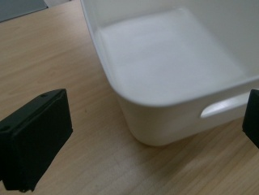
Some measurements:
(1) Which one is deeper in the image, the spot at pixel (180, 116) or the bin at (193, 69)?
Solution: bin at (193, 69)
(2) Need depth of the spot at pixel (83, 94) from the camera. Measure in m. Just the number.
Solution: 0.247
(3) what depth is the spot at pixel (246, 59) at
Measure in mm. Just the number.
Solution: 235
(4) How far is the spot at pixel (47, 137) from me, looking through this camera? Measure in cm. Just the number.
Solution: 7.6
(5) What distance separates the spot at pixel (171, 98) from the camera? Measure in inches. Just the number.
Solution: 9.0
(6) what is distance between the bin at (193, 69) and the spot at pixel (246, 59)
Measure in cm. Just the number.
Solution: 7.5
